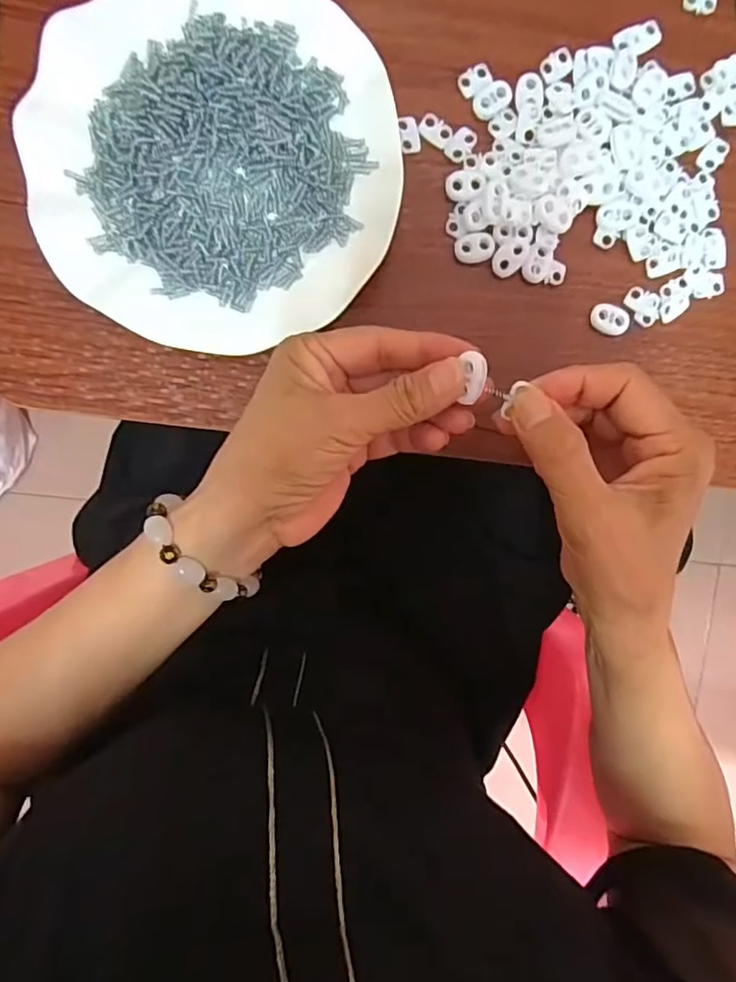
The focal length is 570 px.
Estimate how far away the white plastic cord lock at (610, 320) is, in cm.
32.9
